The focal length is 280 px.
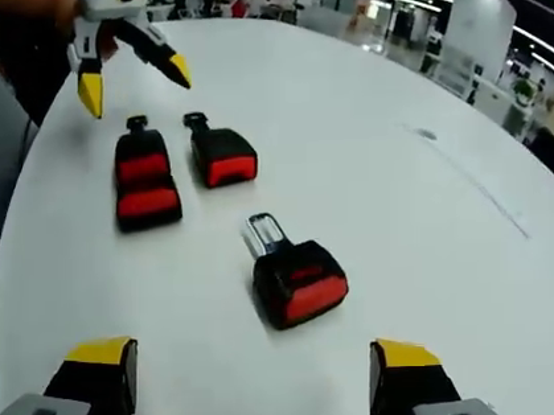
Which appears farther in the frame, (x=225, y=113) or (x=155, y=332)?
(x=225, y=113)

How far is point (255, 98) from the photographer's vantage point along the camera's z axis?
1.388ft

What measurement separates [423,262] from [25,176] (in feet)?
1.388

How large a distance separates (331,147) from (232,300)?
23.5 centimetres

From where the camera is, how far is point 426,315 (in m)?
0.185

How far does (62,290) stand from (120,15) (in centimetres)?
30.9

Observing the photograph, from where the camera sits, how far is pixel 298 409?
0.129 m

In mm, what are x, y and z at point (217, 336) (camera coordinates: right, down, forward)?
(-34, 79, 155)

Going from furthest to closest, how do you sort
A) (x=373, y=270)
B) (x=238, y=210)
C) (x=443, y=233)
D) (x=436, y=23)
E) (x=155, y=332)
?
(x=436, y=23), (x=443, y=233), (x=238, y=210), (x=373, y=270), (x=155, y=332)

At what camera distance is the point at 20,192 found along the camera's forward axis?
203 millimetres

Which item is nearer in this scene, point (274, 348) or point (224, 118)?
point (274, 348)

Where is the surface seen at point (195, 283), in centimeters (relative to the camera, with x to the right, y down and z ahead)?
(-5.5, 5.2, 17.9)

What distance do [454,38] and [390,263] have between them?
4.851m

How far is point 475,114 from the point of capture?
70.0 cm

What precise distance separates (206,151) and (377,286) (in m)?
0.183

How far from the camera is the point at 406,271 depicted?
214 millimetres

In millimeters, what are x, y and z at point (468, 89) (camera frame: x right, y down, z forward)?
(2085, -1227, 2276)

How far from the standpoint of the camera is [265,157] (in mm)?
300

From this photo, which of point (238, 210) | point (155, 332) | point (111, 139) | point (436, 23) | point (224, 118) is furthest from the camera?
point (436, 23)

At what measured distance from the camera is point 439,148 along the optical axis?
1.358 feet

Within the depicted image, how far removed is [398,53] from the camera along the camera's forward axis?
436.1 centimetres

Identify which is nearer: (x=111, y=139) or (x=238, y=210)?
(x=238, y=210)

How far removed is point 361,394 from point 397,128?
41.0 centimetres
